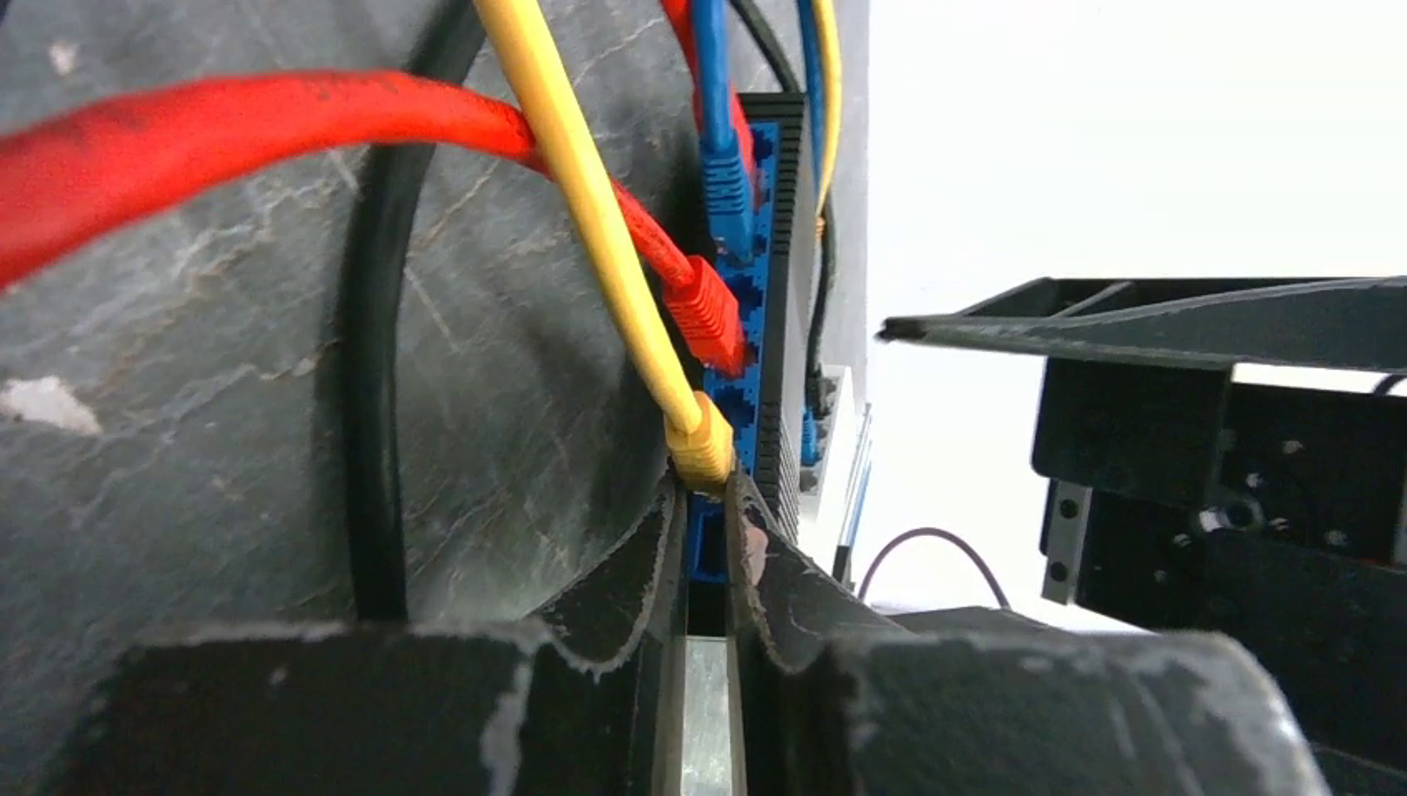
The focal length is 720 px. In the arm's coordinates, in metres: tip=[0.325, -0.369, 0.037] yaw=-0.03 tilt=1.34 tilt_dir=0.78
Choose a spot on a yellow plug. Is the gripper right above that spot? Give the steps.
Yellow plug: at (701, 448)
Spot straight below the gripper: (583, 481)
Error right in the picture ≈ -0.019 m (as if seen from straight overhead; perspective puts the point's pixel right of the landing spot)
Error up in the picture ≈ 0.012 m
Picture right, in the arm's axes = (cos(yaw), sin(yaw)) = (cos(-0.03), sin(-0.03)) = (1.000, -0.030)
Picture up, in the arm's axes = (-sin(yaw), cos(yaw)) = (0.030, 1.000)
Move = error right · picture right + error up · picture up = -0.019 · (1.000, -0.030) + 0.012 · (0.030, 1.000) = (-0.019, 0.013) m
Target = tip + move = (0.325, -0.369) + (-0.019, 0.013) = (0.306, -0.356) m
Distance to move = √((-0.019)² + 0.013²) = 0.023 m
Lined up (within 0.02 m)? 0.023 ≥ 0.02, so no
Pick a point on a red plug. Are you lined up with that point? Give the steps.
Red plug: at (701, 302)
Spot straight below the gripper: (583, 481)
Error right in the picture ≈ -0.009 m (as if seen from straight overhead; perspective puts the point's pixel right of the landing spot)
Error up in the picture ≈ 0.039 m
Picture right, in the arm's axes = (cos(yaw), sin(yaw)) = (cos(-0.03), sin(-0.03)) = (1.000, -0.030)
Picture up, in the arm's axes = (-sin(yaw), cos(yaw)) = (0.030, 1.000)
Move = error right · picture right + error up · picture up = -0.009 · (1.000, -0.030) + 0.039 · (0.030, 1.000) = (-0.008, 0.039) m
Target = tip + move = (0.325, -0.369) + (-0.008, 0.039) = (0.317, -0.330) m
Distance to move = √((-0.008)² + 0.039²) = 0.040 m
Lined up (within 0.02 m)? 0.040 ≥ 0.02, so no
